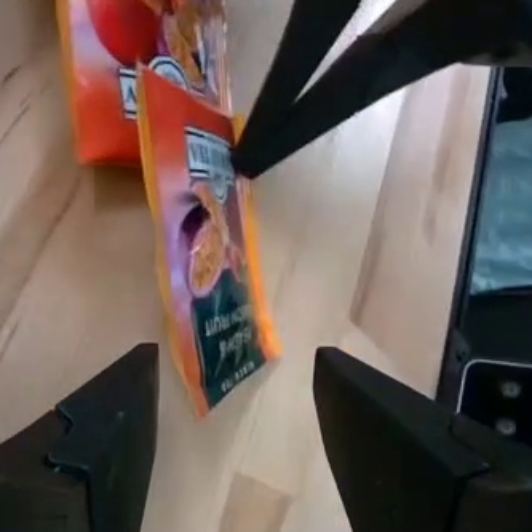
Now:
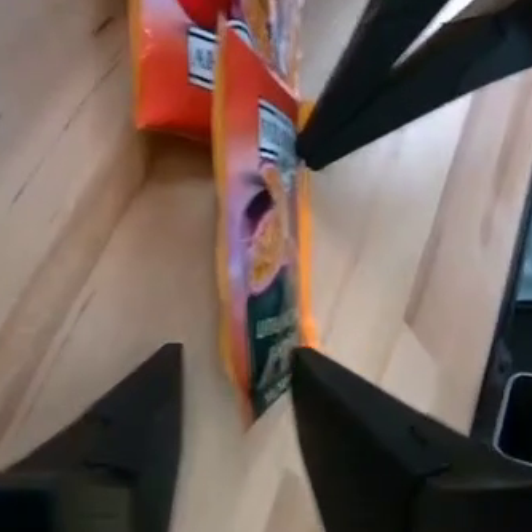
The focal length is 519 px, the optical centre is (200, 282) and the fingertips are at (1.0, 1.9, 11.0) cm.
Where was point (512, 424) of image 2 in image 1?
[468, 409]
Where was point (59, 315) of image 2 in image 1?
out of view
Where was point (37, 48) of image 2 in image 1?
out of view
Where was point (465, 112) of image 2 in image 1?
[398, 110]
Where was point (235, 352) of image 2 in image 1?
[183, 350]
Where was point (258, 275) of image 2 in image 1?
[200, 280]
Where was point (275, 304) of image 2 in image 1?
[222, 303]
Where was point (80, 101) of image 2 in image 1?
out of view
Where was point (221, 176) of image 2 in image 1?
[153, 198]
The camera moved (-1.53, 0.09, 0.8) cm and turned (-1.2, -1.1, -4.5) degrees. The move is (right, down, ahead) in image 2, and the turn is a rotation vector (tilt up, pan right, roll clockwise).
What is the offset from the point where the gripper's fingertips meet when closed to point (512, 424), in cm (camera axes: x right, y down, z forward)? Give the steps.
In image 1: (468, 409)
Lens distortion: small
With the camera's turn undone = (468, 409) rotated by (1.2, 1.1, 4.5) degrees = (469, 420)
Shift in x = 469 - 512 = -43 px
Pixels from centre = 469 - 200 = 269 px
Depth = (focal length · move right - pixels from centre · move ahead) / shift = (519 · (-1.53) - 269 · 0.8) / (-43) = (-794.07 - 215.2) / (-43) = -1009.27 / (-43) = 23.5 cm
Right of the camera ≈ 14.3 cm
Down from the camera ≈ 6.5 cm
From the fingertips = (right, down, depth) - fingertips = (14.3, 6.5, 23.5) - (1.0, 1.9, 11.0) = (13.3, 4.6, 12.5) cm
If I closed now, would that point be between the fingertips? no
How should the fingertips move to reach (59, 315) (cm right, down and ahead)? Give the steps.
In image 1: out of view, so can't triangulate
Depth by eye ≈ 9.7 cm
Right of the camera = (x - centre x) · depth / focal length = (59 - 200) · 9.7 / 519 = -2.6 cm
Down from the camera = (y - centre y) · depth / focal length = (315 - 282) · 9.7 / 519 = 0.6 cm
From the fingertips = (right, down, depth) - fingertips = (-2.6, 0.6, 9.7) - (1.0, 1.9, 11.0) = (-3.6, -1.3, -1.3) cm
If I closed now, would that point be between the fingertips? maybe
